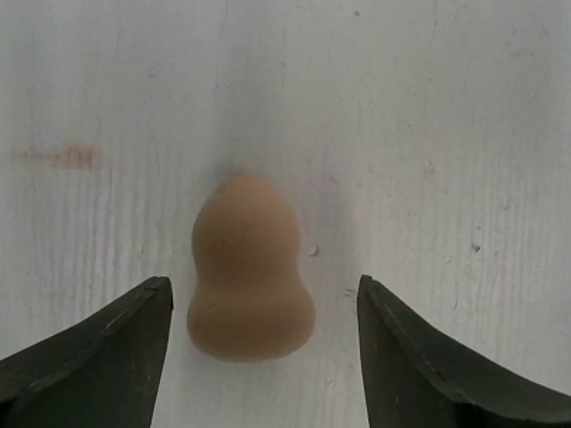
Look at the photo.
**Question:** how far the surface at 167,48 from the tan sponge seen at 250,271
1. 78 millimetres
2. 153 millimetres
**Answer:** 1.

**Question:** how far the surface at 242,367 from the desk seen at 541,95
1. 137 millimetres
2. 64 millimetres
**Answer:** 1.

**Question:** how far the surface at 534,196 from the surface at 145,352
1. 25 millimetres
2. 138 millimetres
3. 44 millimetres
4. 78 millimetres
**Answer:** 2.

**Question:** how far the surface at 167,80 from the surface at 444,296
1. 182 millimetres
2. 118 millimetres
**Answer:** 2.

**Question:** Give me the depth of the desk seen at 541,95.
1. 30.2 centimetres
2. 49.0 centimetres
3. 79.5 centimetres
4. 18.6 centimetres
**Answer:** 4.

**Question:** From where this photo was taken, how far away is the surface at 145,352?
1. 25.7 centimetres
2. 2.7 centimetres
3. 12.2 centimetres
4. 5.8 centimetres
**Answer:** 3.

